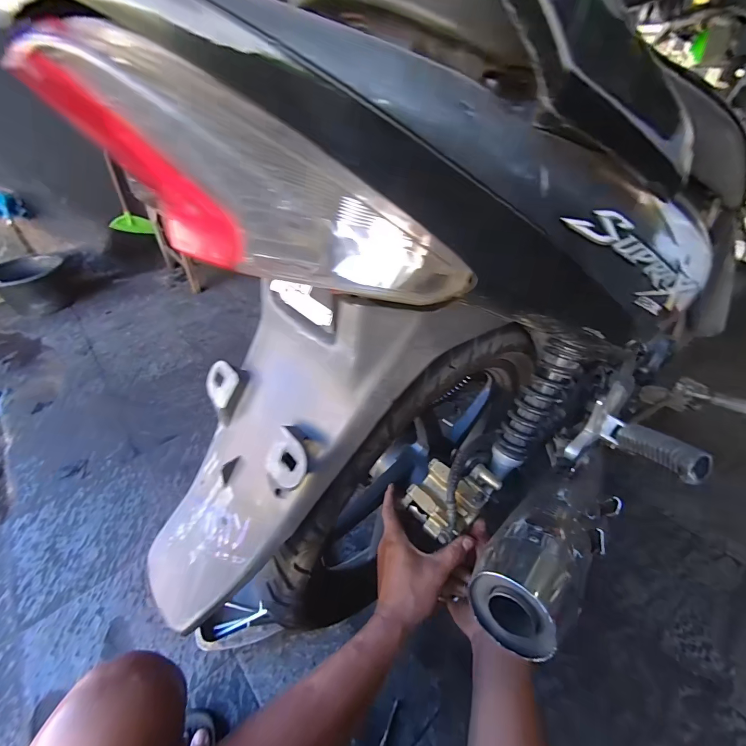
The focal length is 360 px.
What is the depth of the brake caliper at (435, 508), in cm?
45.5
